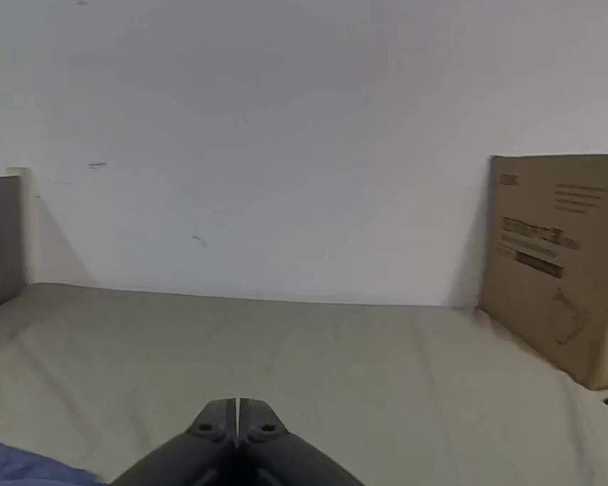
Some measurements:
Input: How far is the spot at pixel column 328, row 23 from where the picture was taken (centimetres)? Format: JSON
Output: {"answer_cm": 111.4}
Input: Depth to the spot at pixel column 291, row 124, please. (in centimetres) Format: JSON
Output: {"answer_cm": 116.0}
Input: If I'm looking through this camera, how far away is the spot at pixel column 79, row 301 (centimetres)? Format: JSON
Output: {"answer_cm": 101.8}
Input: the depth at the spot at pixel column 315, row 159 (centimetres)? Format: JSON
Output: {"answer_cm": 118.5}
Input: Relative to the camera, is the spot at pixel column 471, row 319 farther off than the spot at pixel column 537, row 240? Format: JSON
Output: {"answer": true}
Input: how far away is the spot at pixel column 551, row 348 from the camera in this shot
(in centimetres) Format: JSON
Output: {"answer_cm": 88.5}
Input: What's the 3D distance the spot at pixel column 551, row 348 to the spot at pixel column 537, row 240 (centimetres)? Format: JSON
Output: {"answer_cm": 28.7}
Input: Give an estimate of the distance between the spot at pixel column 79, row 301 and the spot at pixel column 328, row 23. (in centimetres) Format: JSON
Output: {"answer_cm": 111.2}
